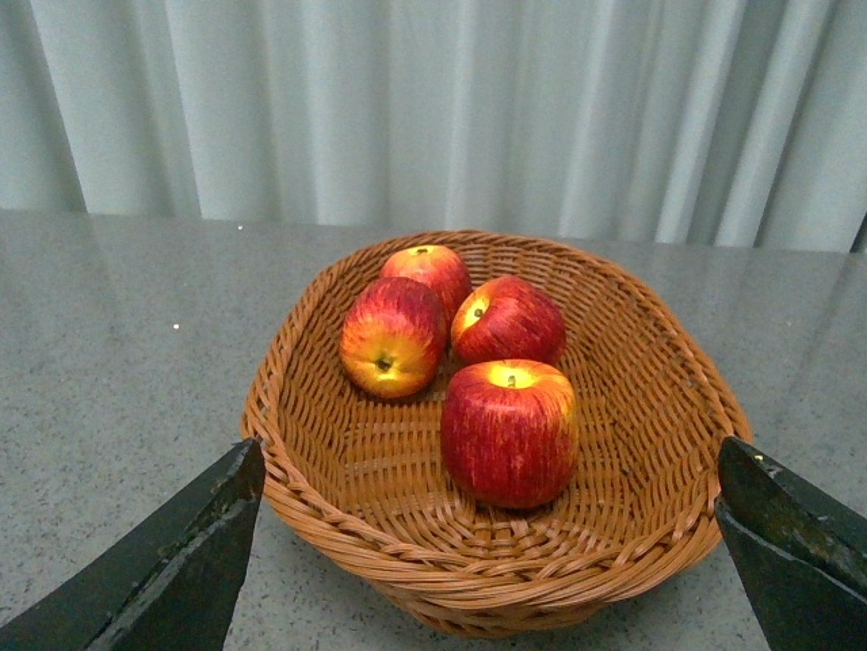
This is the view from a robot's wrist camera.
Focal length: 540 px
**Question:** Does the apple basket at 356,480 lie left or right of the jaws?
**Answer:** left

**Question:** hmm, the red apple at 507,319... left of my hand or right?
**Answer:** right

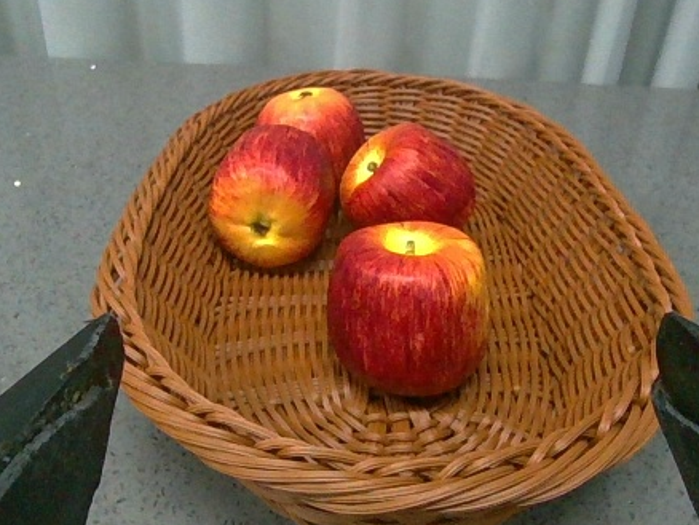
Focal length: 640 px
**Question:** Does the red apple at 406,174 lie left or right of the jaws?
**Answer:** right

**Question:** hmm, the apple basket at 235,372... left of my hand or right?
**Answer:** left

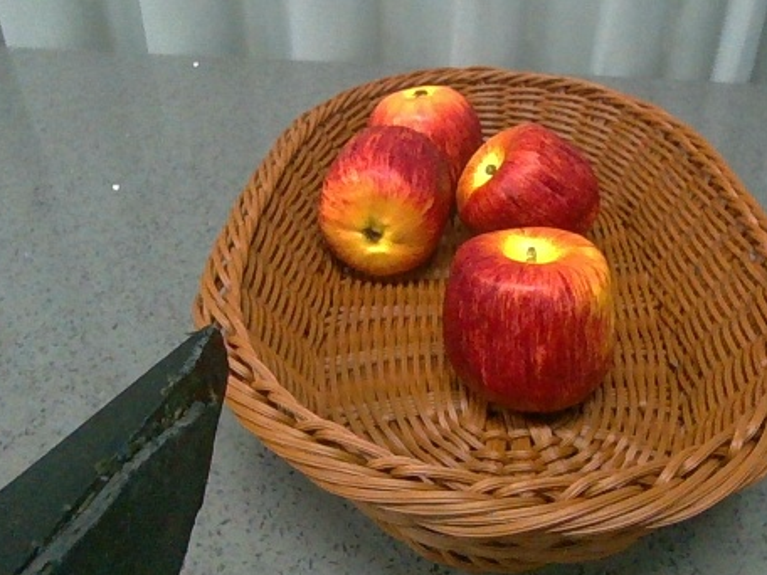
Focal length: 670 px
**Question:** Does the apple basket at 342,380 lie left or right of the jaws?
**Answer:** left

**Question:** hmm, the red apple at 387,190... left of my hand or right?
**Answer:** left

